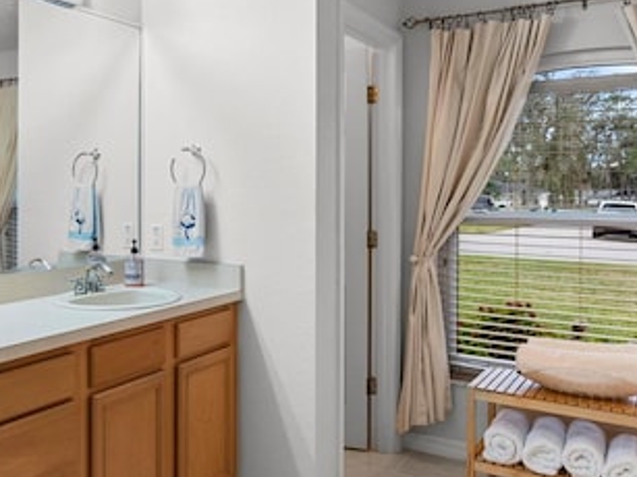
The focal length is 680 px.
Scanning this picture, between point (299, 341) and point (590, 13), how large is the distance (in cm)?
196

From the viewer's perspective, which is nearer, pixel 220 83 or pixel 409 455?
pixel 220 83

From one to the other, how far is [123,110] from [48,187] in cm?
50

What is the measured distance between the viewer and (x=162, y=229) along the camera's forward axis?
9.87 feet

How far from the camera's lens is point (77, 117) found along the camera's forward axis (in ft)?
9.34

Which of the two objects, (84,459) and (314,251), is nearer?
(84,459)

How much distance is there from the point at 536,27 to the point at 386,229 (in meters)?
1.17

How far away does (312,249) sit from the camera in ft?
8.93

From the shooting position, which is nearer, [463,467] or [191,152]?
[191,152]

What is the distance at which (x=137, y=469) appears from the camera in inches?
93.4

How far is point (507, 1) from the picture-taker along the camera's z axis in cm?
333

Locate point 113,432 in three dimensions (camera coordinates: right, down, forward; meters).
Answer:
(-0.68, 0.64, 2.24)

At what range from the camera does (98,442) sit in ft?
7.17

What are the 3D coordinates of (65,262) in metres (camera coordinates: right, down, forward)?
(-1.09, 0.10, 2.85)

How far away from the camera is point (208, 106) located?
2.88m

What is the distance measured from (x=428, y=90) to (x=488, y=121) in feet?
1.25

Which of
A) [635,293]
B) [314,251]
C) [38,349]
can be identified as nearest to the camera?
[38,349]

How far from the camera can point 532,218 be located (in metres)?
3.40

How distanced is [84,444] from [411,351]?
1.81m

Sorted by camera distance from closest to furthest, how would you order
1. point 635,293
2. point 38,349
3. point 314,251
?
point 38,349 < point 314,251 < point 635,293

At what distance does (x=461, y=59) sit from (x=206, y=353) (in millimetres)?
1853

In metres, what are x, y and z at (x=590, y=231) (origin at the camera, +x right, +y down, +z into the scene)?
(1.23, -0.04, 3.29)

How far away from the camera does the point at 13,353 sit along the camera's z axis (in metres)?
1.86
